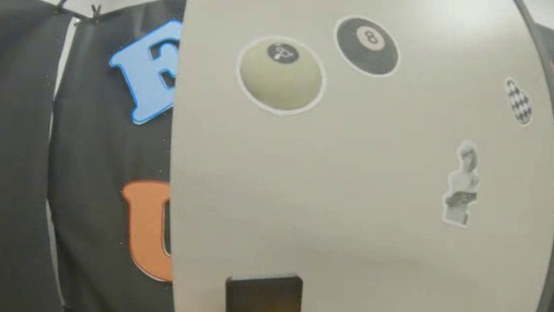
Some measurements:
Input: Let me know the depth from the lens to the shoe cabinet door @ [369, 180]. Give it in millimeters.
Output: 187 mm
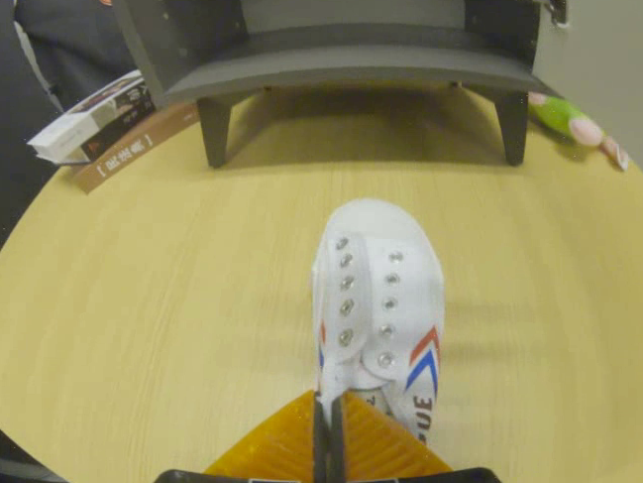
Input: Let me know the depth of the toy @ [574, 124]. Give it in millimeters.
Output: 296 mm
